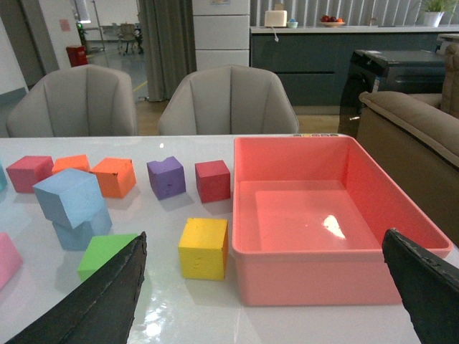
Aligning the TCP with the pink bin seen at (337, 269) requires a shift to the right.
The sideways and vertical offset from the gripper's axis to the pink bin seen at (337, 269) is 11.3 cm right and 18.2 cm down.
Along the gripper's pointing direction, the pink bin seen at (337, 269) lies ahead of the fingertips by 14.9 cm.
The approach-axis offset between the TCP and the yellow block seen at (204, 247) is 20.0 cm.
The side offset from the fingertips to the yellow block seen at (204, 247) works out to 4.2 cm left.
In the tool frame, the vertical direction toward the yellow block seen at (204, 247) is down.
